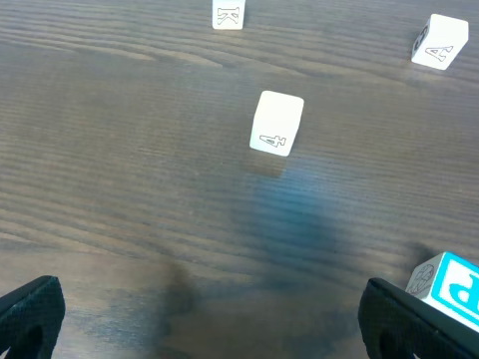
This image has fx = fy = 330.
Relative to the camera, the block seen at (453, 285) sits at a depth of 157 mm.
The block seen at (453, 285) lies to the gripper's right.
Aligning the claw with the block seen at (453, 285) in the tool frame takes 120 mm to the right and 43 mm down.
